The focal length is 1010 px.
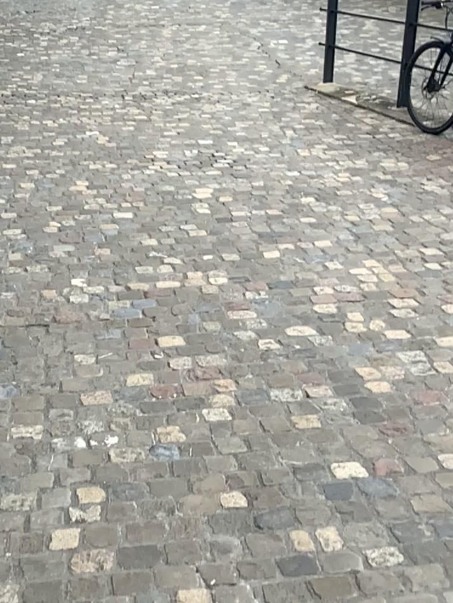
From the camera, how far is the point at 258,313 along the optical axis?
12.7 ft

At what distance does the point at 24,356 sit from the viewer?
352 cm

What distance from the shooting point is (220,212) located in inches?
195

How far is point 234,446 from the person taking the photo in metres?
2.93

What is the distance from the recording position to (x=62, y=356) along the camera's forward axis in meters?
3.52

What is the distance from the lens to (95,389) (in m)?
3.29

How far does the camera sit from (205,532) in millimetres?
2508

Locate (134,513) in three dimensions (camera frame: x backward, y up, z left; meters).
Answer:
(-2.59, -0.54, 0.24)

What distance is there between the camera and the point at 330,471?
2806 millimetres

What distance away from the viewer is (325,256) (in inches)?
175
